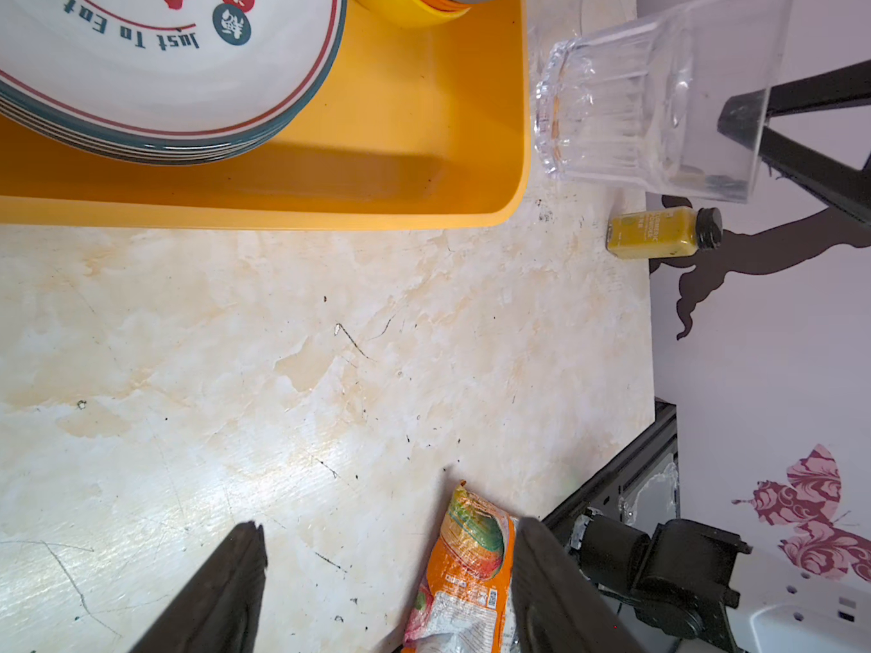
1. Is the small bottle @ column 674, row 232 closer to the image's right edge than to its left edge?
Yes.
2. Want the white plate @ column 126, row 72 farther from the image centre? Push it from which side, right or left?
Right.
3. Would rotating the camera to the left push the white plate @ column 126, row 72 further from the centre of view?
No.
